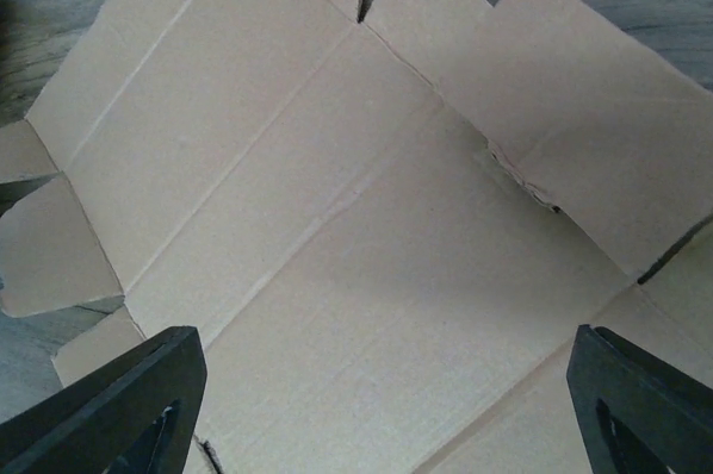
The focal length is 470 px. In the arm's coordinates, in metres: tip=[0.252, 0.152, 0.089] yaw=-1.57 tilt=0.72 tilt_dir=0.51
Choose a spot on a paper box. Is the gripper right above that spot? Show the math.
Paper box: pixel (287, 179)
Where the gripper would land: (472, 319)
Offset right in the picture ≈ -0.079 m
Offset up in the picture ≈ 0.056 m
Picture right, in the arm's axes = (cos(yaw), sin(yaw)) = (cos(-1.57), sin(-1.57)) = (0.001, -1.000)
Picture up, in the arm's axes = (-sin(yaw), cos(yaw)) = (1.000, 0.001)
Move = offset right * picture right + offset up * picture up = -0.079 * (0.001, -1.000) + 0.056 * (1.000, 0.001) = (0.056, 0.079) m
New position = tip + move = (0.252, 0.152) + (0.056, 0.079) = (0.308, 0.231) m
Length of the move = sqrt(0.056^2 + 0.079^2) = 0.097 m
Lined up (within 0.02 m)? 0.097 >= 0.02, so no
